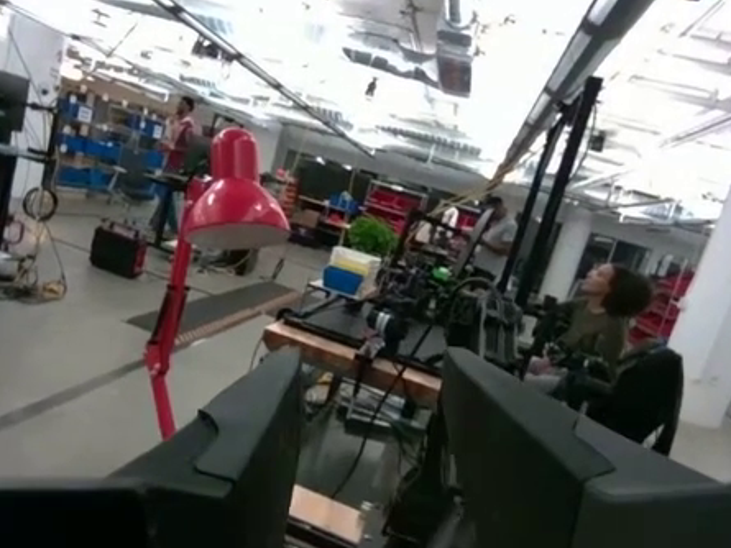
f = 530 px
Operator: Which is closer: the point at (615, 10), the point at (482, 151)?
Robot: The point at (615, 10) is closer to the camera.
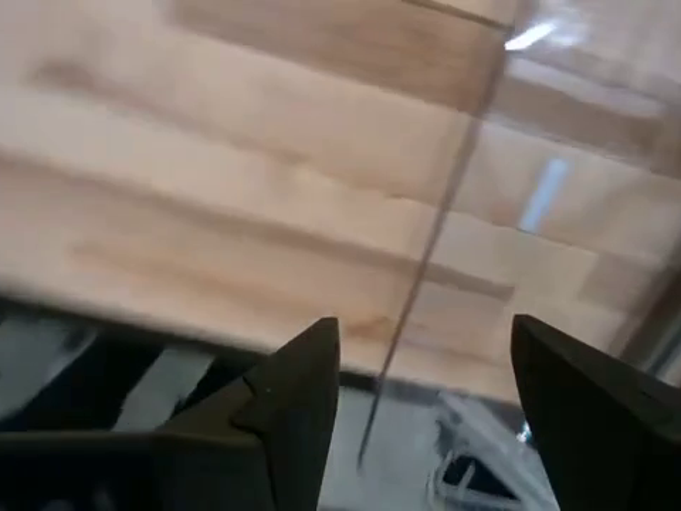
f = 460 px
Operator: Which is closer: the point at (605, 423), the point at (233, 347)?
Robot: The point at (605, 423) is closer to the camera.
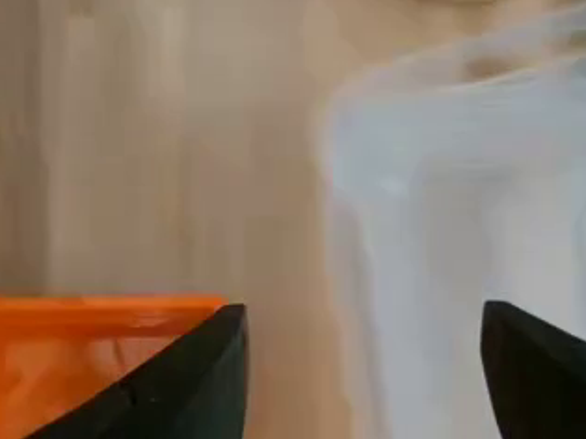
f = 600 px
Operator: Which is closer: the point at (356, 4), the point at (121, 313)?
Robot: The point at (121, 313) is closer to the camera.
